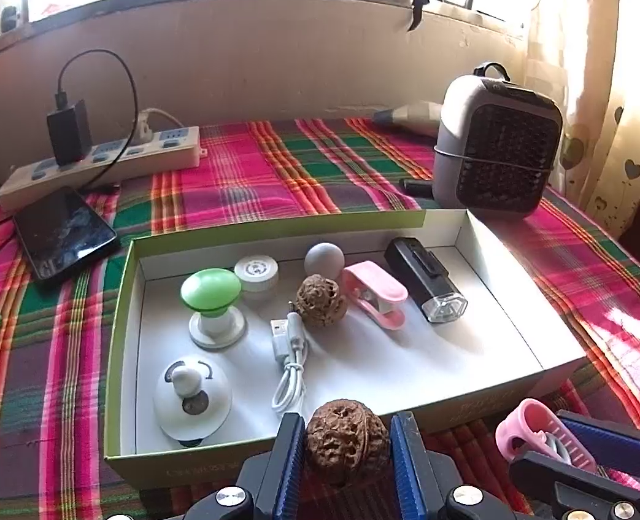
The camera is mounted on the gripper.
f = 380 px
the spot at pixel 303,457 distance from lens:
103 millimetres
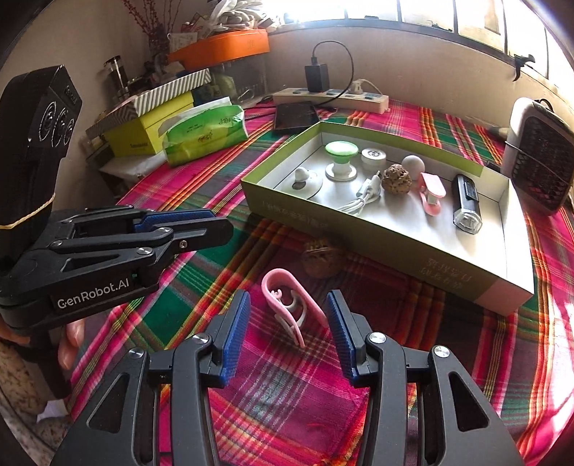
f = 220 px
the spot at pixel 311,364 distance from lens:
111 millimetres
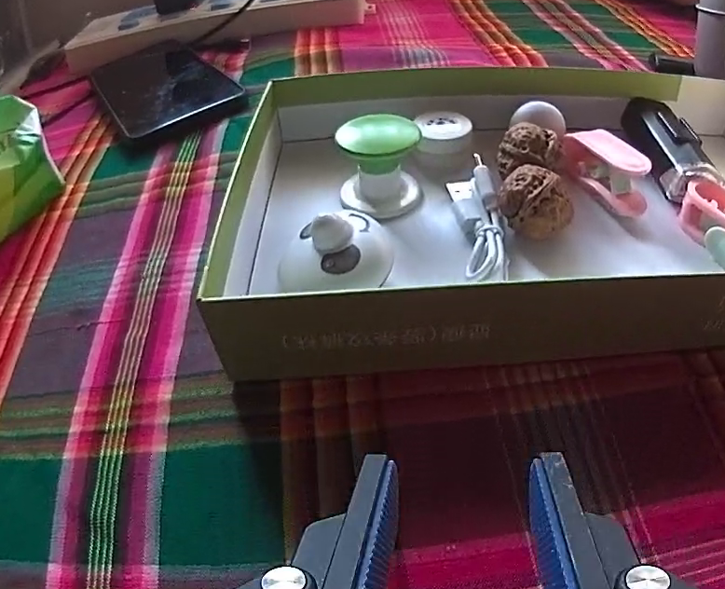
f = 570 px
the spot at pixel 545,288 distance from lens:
146 millimetres
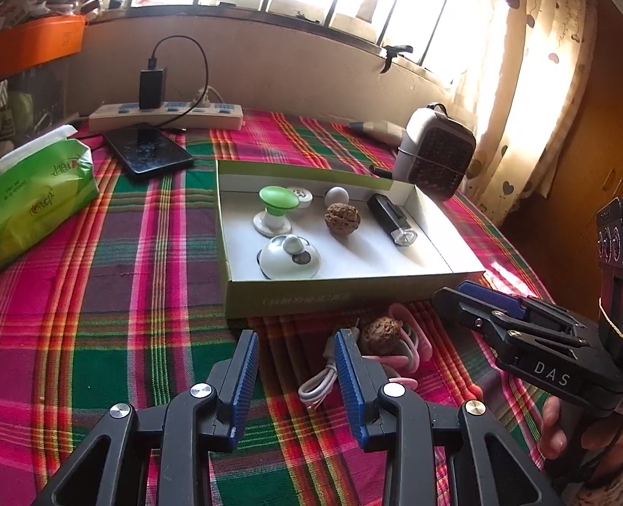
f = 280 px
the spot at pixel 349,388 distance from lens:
85 millimetres
